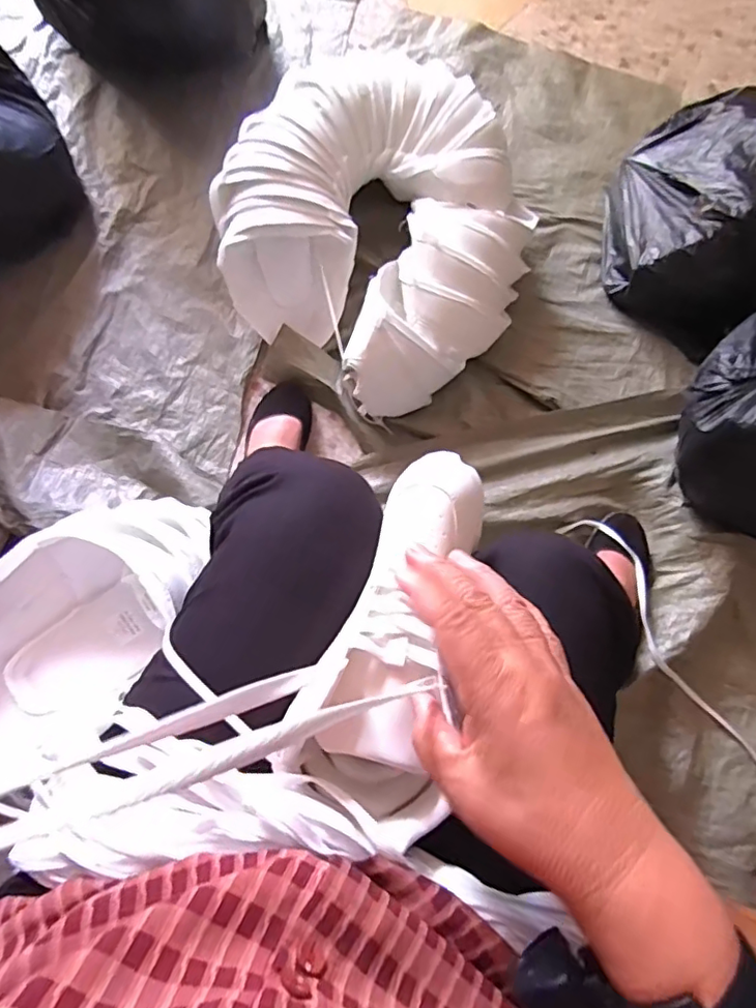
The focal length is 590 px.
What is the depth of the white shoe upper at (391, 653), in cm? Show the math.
Edges: (424, 457), (376, 846)
Physical size ≈ 24.1 cm
Size in pixels = √((424 − 376)² + (846 − 457)²) = 392 px
Depth = focal length × physical size / size in pixels = 590 × 24.1 / 392 = 36.3 cm
